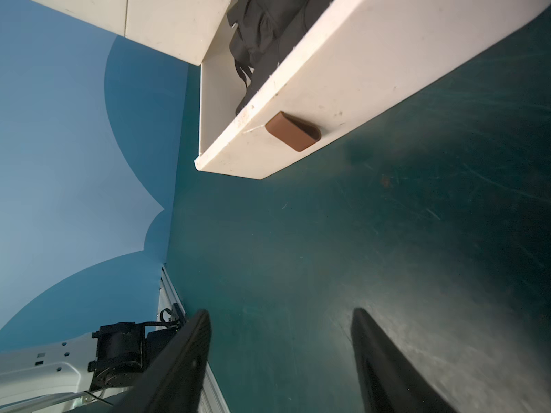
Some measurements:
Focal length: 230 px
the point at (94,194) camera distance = 635 mm.
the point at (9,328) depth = 576 mm.
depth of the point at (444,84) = 128 mm.
